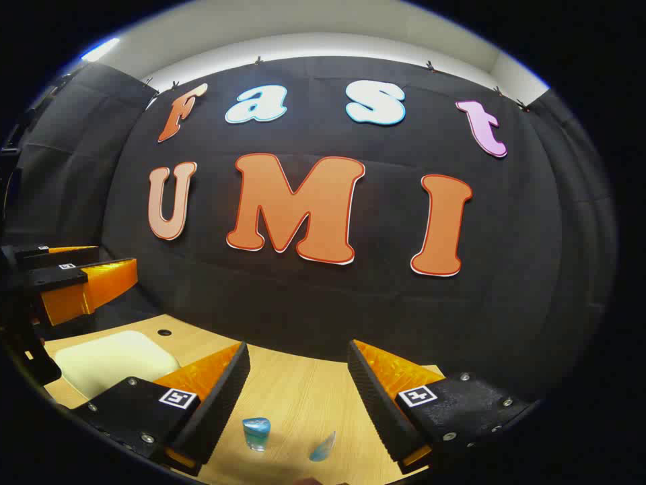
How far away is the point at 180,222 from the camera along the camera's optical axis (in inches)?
24.97

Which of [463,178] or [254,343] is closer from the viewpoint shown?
[463,178]

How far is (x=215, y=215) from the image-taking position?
24.26 inches

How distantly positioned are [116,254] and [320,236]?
1031mm

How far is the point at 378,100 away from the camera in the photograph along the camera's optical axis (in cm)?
55.1

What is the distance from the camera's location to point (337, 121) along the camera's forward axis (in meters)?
0.57

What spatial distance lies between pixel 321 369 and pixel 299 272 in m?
0.36

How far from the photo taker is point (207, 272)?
636 mm

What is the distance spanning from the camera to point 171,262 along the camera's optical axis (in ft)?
2.15

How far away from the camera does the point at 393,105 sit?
1.788 feet

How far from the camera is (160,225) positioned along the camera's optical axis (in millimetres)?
651

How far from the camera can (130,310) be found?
26.88 inches

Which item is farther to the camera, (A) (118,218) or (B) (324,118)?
(A) (118,218)

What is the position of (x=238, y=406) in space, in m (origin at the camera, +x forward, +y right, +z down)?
(0.339, -0.181, 0.441)

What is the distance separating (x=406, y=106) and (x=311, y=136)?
35.1 centimetres

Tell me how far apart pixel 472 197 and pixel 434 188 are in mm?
139

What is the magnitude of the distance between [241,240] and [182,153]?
491 millimetres

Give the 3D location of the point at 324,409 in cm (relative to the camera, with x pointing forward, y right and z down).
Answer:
(38.1, 2.3, 46.0)

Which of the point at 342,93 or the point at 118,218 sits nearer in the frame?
the point at 342,93

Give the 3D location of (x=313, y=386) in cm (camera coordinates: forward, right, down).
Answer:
(47.6, -1.1, 45.2)

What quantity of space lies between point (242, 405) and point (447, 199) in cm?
81.0
